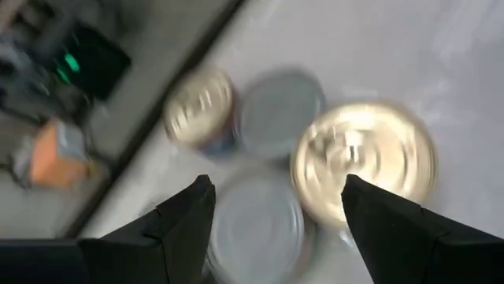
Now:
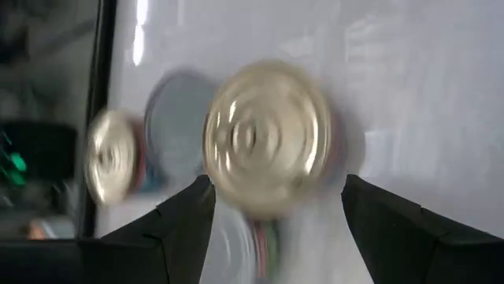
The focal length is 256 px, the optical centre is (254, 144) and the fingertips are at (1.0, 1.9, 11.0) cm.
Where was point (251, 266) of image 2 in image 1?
[298, 253]
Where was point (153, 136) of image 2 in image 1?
[246, 114]
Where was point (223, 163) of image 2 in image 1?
[307, 169]
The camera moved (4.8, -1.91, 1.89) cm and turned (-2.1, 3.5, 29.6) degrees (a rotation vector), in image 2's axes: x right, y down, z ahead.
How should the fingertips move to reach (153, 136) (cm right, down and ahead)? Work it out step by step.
Match in image 1: (246, 114)
Lens distortion: small
Without the rotation = (246, 114) rotated by (2.1, -3.5, -29.6) degrees = (215, 117)
Shift in x = 215 - 153 = 62 px
Pixels from centre = 215 - 254 = -39 px
Depth = (focal length * move right - pixels from centre * move ahead) / shift = (256 * 4.8 - (-39) * 1.89) / 62 = (1228.8 - (-73.71)) / 62 = 1302.51 / 62 = 21.0 cm
Right of the camera = (x - centre x) * depth / focal length = (153 - 254) * 21.0 / 256 = -8.3 cm
Down from the camera = (y - centre y) * depth / focal length = (136 - 144) * 21.0 / 256 = -0.7 cm
From the fingertips = (right, down, depth) - fingertips = (-8.3, -0.7, 21.0) - (1.0, 1.9, 11.0) = (-9.3, -2.6, 10.0) cm
Between the fingers? no
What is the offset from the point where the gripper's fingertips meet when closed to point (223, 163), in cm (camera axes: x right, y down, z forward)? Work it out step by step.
Match in image 1: (307, 169)
Lens distortion: small
Without the rotation = (307, 169) rotated by (2.1, -3.5, -29.6) degrees = (294, 135)
Shift in x = 294 - 223 = 71 px
Pixels from centre = 294 - 254 = 40 px
Depth = (focal length * move right - pixels from centre * move ahead) / shift = (256 * 4.8 - 40 * 1.89) / 71 = (1228.8 - 75.6) / 71 = 1153.2 / 71 = 16.2 cm
Right of the camera = (x - centre x) * depth / focal length = (223 - 254) * 16.2 / 256 = -2.0 cm
Down from the camera = (y - centre y) * depth / focal length = (163 - 144) * 16.2 / 256 = 1.2 cm
From the fingertips = (right, down, depth) - fingertips = (-2.0, 1.2, 16.2) - (1.0, 1.9, 11.0) = (-3.0, -0.7, 5.2) cm
Between the fingers? no
